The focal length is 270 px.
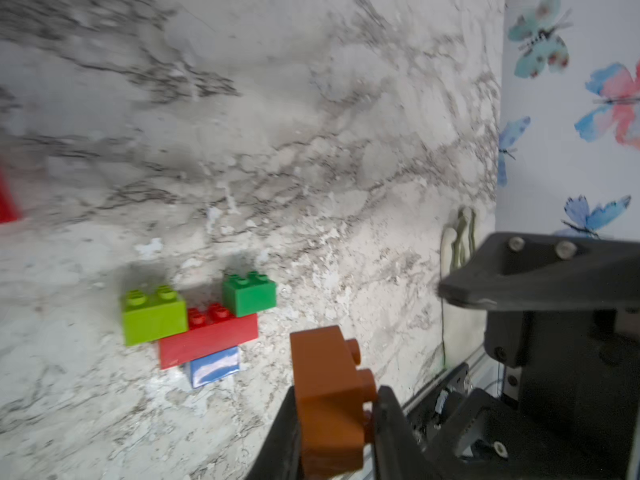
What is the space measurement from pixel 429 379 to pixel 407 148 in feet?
1.159

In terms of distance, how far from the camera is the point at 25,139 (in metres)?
0.151

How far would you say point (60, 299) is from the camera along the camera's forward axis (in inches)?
6.45

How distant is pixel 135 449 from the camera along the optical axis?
0.631 feet

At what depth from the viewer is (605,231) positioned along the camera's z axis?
50.3 centimetres

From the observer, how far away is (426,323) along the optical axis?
1.387ft

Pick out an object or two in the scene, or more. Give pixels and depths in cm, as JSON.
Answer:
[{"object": "orange brick", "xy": [321, 365], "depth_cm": 8.4}, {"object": "lime brick", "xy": [153, 318], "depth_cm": 16.4}]

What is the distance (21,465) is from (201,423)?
9.7 centimetres

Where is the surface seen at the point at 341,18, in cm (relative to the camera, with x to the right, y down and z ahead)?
(2.2, -20.7, 27.2)

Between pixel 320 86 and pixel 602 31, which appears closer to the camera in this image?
pixel 320 86

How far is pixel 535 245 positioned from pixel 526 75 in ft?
2.156

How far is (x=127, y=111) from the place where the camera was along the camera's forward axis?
17.6cm

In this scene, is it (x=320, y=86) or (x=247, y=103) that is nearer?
(x=247, y=103)

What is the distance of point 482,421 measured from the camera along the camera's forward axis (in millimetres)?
140

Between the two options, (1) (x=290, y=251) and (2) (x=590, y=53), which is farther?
(2) (x=590, y=53)

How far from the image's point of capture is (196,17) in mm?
195

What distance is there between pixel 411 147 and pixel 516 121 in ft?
1.335

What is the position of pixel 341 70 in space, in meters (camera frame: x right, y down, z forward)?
(0.022, -0.162, 0.277)
